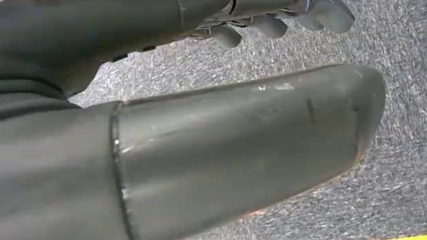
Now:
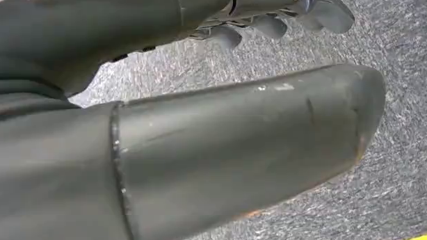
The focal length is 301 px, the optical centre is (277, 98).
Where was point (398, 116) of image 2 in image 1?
[422, 111]
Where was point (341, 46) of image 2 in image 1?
[369, 31]
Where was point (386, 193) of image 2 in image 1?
[397, 187]
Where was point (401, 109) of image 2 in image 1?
[426, 104]
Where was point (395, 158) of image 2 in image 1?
[412, 153]
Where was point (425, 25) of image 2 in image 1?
out of view
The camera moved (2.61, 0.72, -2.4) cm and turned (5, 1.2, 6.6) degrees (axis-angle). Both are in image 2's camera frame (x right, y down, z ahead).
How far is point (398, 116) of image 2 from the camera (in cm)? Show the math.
In image 1: (422, 111)
Lens distortion: small
Without the rotation = (422, 111) rotated by (-5, -1.2, -6.6) degrees = (417, 121)
Disparity in x = 417 − 398 = 19 px
Pixels from centre = 417 − 277 = 140 px
Depth = (focal length × move right − pixels from centre × move ahead) ÷ disparity = (301 × 2.61 − 140 × (-2.4)) ÷ 19 = (785.61 − (-336)) ÷ 19 = 1121.61 ÷ 19 = 59.0 cm
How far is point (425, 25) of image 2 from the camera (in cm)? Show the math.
In image 1: out of view, so can't triangulate
Depth by eye ≈ 58.4 cm
